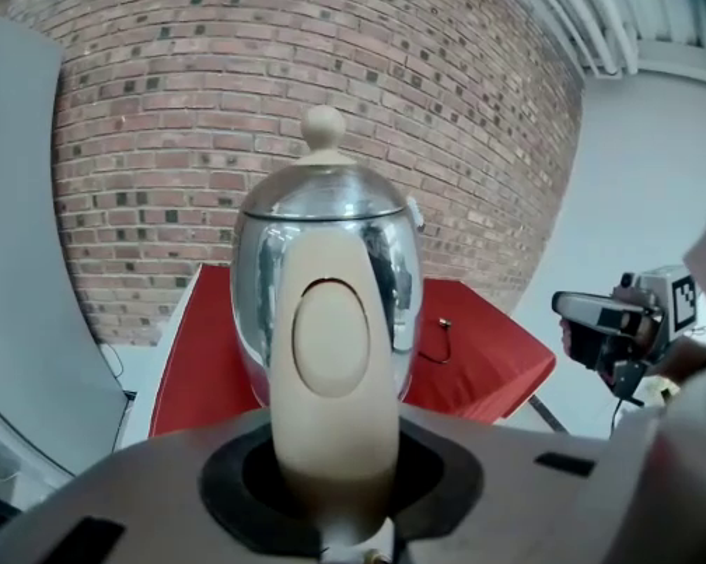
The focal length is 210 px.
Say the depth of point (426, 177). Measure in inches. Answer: 30.4
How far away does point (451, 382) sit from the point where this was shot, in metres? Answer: 0.415
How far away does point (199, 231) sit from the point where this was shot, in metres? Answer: 0.569
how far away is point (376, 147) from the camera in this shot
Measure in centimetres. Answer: 65.6
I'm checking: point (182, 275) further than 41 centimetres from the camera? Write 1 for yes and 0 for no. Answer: 1
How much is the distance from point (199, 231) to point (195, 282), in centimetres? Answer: 17.5
